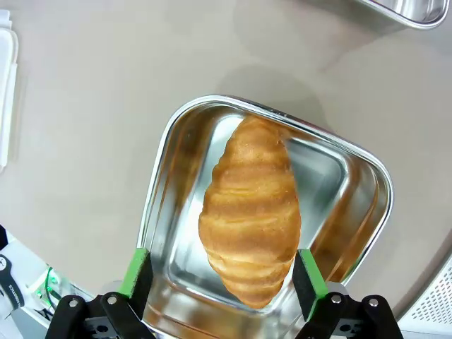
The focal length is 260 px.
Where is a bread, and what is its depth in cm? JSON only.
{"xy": [251, 211], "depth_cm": 14.6}
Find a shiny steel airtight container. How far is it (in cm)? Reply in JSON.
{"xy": [169, 162], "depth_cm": 13.9}
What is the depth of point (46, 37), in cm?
17.5
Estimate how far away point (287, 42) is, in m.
0.147
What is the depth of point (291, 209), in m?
0.151
